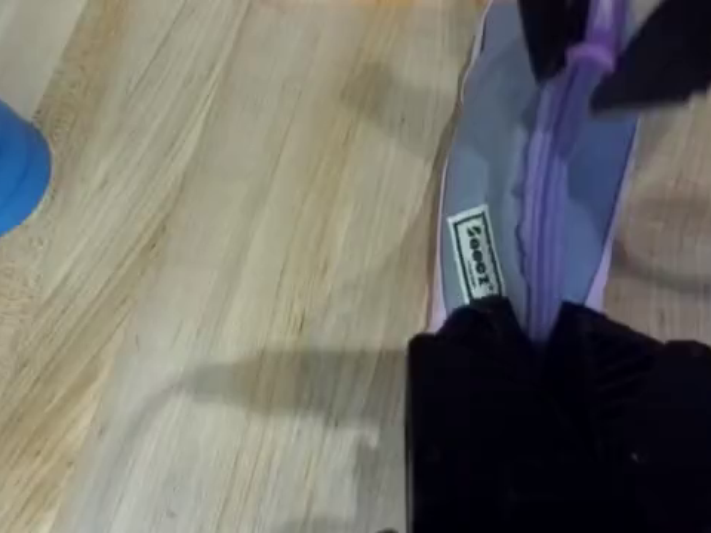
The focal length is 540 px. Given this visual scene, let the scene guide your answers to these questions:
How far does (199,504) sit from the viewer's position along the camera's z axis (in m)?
0.248

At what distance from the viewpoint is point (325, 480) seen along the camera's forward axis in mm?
246

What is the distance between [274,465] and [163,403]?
0.061 metres

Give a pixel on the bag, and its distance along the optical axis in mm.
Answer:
(548, 176), 170 mm

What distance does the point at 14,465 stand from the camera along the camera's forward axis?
0.849ft

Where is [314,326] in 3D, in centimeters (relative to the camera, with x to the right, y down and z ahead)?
(-2.0, 2.9, 26.5)

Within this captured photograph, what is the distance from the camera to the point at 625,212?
0.268 m

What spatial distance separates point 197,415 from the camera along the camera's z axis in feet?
0.848

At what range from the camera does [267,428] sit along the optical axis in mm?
254

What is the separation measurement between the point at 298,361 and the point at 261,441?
40 mm

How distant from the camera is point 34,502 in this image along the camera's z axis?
0.832ft

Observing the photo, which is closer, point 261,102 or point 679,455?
point 679,455

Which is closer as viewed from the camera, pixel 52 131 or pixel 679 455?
pixel 679 455

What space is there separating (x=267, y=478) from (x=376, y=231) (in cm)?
12.8

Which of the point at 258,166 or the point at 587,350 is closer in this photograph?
the point at 587,350

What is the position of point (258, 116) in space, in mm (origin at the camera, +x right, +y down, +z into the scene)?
(-52, -81, 297)

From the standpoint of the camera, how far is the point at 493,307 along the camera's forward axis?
176 mm

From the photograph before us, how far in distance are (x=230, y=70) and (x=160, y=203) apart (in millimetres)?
84
